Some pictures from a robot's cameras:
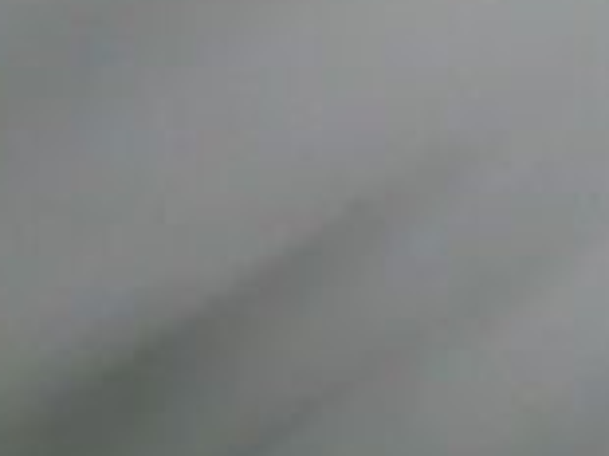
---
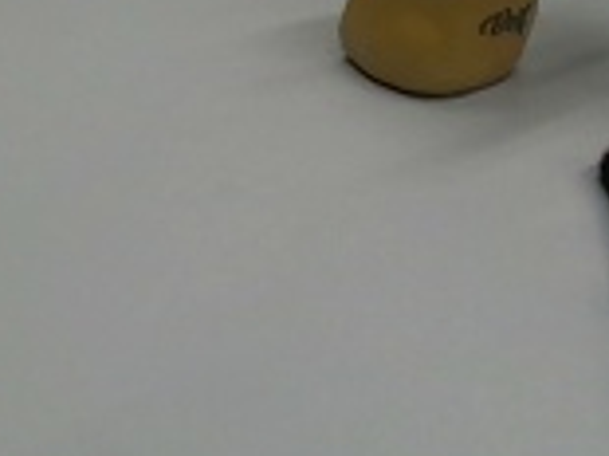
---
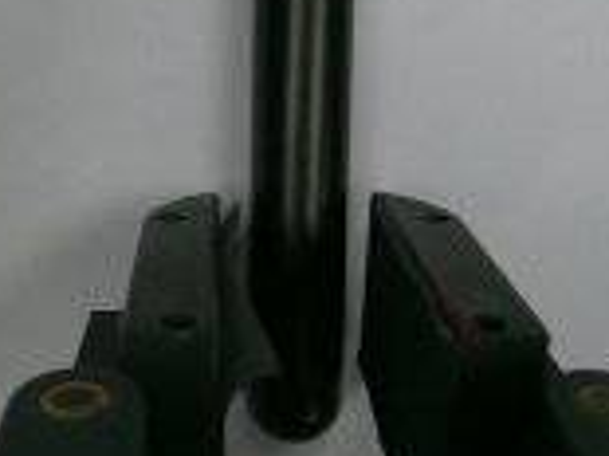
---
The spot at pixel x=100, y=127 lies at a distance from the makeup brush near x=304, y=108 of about 30 millimeters.
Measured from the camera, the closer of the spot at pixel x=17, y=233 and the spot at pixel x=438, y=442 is the spot at pixel x=438, y=442.
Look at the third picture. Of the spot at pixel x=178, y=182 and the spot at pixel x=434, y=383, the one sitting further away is the spot at pixel x=178, y=182.
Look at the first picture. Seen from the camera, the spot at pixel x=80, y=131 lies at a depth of 135 millimeters.
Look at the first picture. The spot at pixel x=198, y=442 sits 136 millimeters from the camera.
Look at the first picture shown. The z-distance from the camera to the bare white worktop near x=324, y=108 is 143 millimeters.
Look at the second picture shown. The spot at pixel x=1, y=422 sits 193 millimeters from the camera.
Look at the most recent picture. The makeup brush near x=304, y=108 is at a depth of 89 millimeters.
